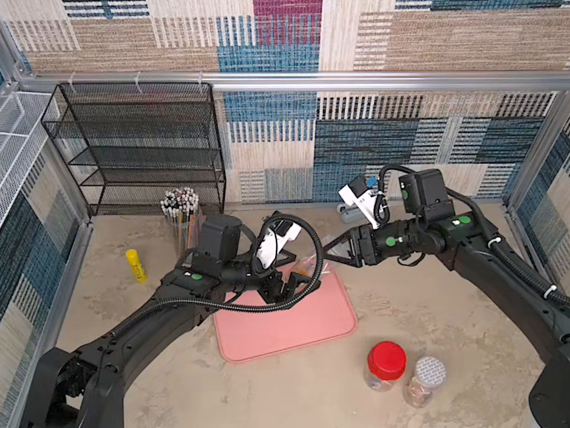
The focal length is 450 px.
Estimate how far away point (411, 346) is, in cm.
96.8
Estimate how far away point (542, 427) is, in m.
0.52
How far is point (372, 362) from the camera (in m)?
0.84
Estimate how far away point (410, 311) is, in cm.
102.4
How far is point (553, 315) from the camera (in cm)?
50.2
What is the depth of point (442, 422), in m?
0.87
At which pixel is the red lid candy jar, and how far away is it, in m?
(387, 360), 0.851 m
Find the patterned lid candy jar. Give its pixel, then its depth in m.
(430, 372), 0.805 m
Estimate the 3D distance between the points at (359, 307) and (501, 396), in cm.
33.7
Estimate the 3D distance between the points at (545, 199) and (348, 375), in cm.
68.7
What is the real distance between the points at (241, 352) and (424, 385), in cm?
37.6
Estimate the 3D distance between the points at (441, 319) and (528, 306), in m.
0.50
